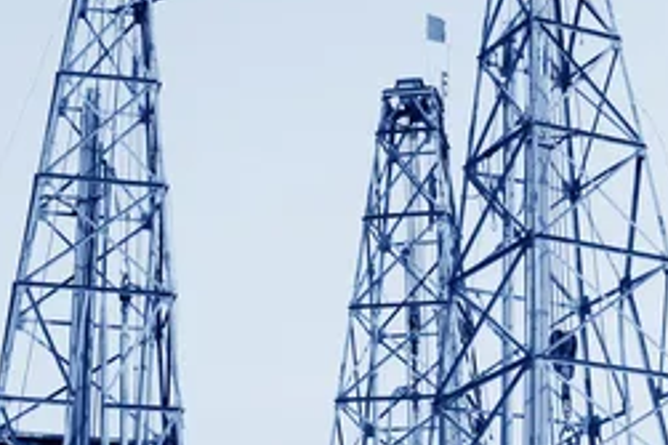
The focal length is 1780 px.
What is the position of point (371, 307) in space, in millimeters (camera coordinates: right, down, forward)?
(897, 2042, 42815)

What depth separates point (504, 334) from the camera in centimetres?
2867

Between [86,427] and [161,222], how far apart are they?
15.9ft

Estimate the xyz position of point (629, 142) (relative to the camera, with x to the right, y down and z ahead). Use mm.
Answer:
(5084, -1369, 30398)

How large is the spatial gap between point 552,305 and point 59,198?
1373cm

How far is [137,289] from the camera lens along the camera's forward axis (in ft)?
131

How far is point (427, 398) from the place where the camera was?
41.5m

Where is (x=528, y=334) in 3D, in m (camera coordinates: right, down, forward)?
(3.08, 1.77, 28.19)

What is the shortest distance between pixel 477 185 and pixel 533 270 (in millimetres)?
2717

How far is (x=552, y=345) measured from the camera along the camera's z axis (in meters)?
29.2

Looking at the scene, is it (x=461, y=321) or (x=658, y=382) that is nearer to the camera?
(x=658, y=382)

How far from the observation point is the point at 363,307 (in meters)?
42.9

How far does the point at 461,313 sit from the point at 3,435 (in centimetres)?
1197

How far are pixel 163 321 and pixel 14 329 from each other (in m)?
3.73

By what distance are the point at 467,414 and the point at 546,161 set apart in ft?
34.8

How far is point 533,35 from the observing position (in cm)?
3097

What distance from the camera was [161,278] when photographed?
4054 centimetres

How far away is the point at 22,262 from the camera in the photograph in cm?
3862

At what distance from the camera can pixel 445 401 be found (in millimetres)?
30680
